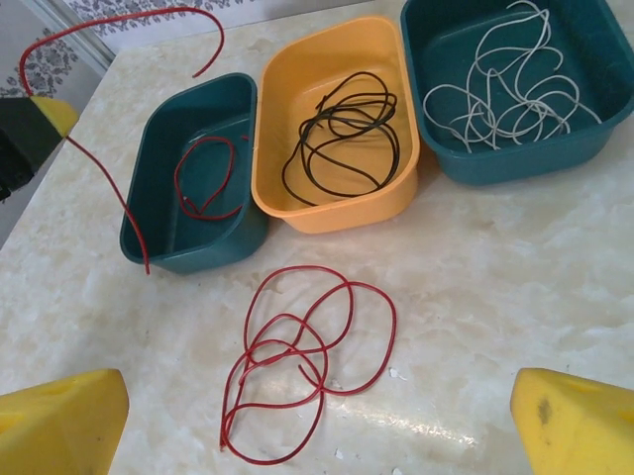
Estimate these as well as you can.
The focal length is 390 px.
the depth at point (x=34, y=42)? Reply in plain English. The distance between the lens and point (x=34, y=42) is 69.4 centimetres.
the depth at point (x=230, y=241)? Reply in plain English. The distance between the lens and point (x=230, y=241) is 37.8 centimetres.
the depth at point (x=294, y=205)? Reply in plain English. The distance between the lens and point (x=294, y=205) is 42.6 centimetres.
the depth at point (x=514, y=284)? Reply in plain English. The distance between the lens and point (x=514, y=284) is 31.7 centimetres.
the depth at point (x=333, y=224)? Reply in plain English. The distance between the lens and point (x=333, y=224) is 37.5 centimetres.
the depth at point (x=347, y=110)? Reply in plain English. The distance between the lens and point (x=347, y=110) is 46.1 centimetres.
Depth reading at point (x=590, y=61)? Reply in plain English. Along the camera's viewing axis, point (x=590, y=61) is 34.7 centimetres out.
